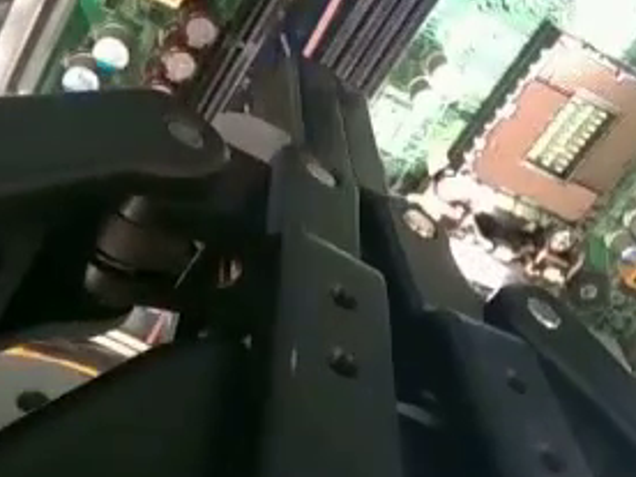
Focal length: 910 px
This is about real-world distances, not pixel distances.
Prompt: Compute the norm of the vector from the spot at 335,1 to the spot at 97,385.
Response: Straight line: 9.5 centimetres.

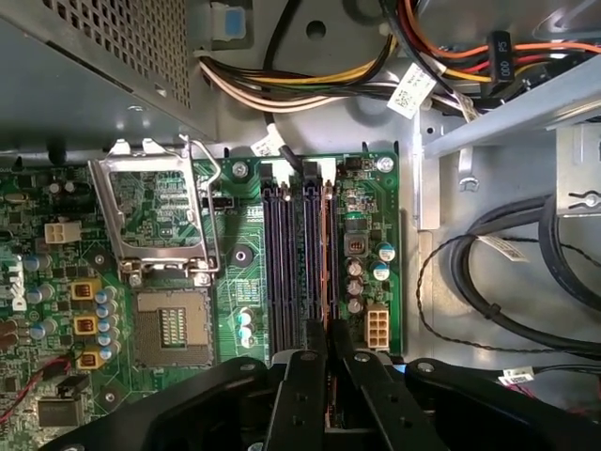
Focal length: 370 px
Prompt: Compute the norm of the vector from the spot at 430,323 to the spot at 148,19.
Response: Straight line: 18.6 centimetres.

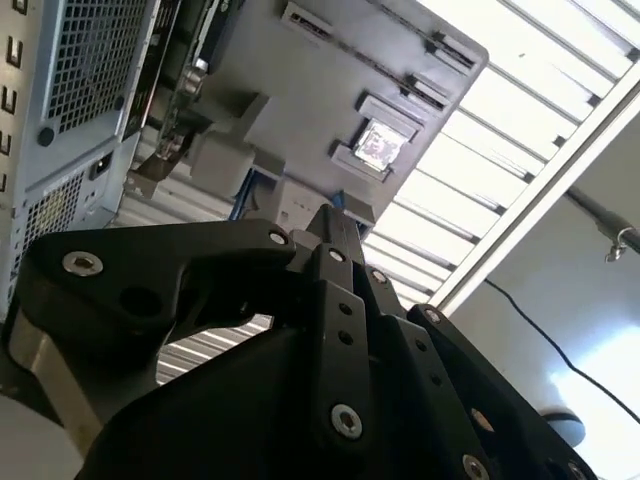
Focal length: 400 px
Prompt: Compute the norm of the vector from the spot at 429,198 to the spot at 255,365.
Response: Straight line: 33.7 centimetres.

